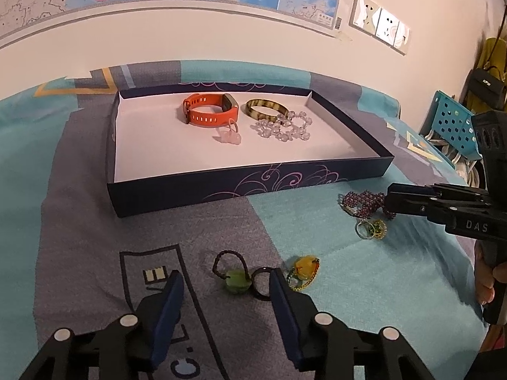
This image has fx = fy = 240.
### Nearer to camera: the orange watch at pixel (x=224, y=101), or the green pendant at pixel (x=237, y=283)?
the green pendant

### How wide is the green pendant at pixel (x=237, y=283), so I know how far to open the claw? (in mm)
15 mm

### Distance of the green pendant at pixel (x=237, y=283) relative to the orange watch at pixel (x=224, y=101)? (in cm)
22.1 cm

